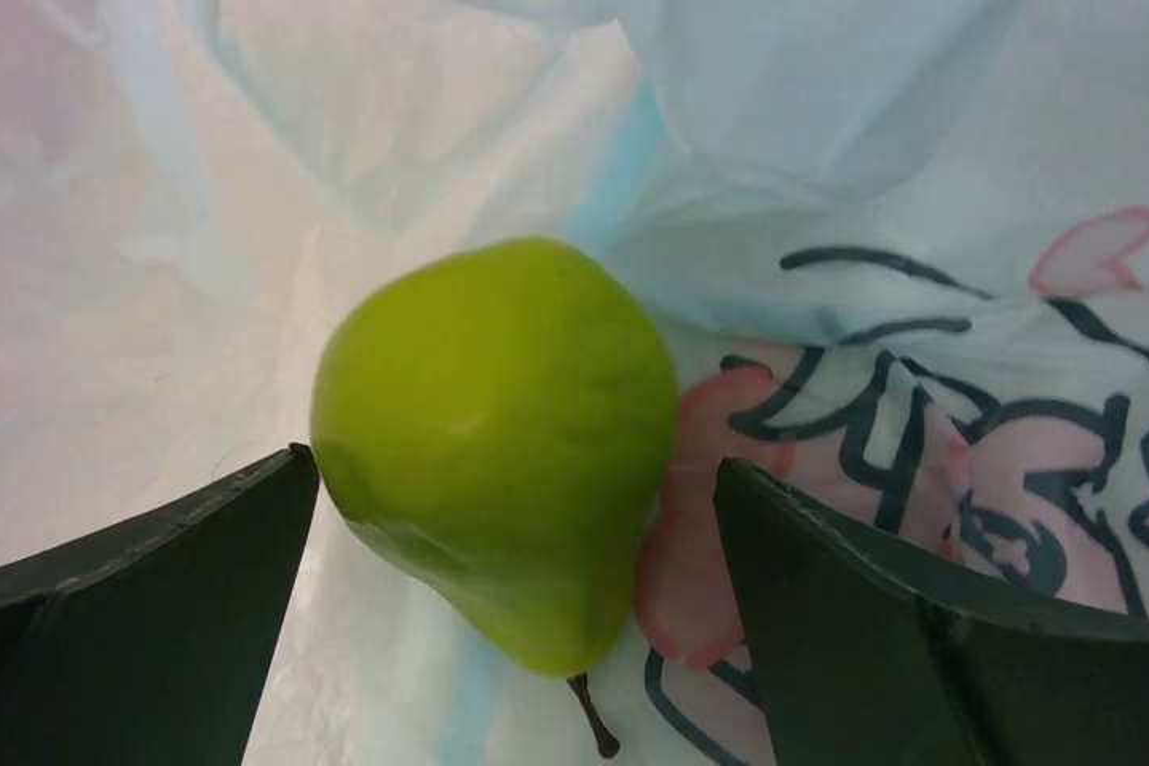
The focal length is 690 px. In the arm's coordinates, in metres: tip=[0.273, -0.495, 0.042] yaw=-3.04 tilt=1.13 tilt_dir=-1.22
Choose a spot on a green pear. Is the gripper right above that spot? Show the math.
Green pear: pixel (497, 402)
Spot straight below the gripper: (513, 470)
Gap right in the image: about 0.018 m (as if seen from straight overhead; perspective puts the point's pixel left of the landing spot)
Gap up in the image: about 0.007 m
Image right, in the arm's axes = (cos(yaw), sin(yaw)) = (cos(-3.04), sin(-3.04)) = (-0.995, -0.101)
Image up, in the arm's axes = (-sin(yaw), cos(yaw)) = (0.101, -0.995)
Move = gap right * image right + gap up * image up = 0.018 * (-0.995, -0.101) + 0.007 * (0.101, -0.995) = (-0.017, -0.009) m
New position = tip + move = (0.273, -0.495) + (-0.017, -0.009) = (0.256, -0.504) m
Length of the move = sqrt((-0.017)^2 + (-0.009)^2) = 0.019 m
Lined up (within 0.02 m)? 0.019 < 0.02, so yes
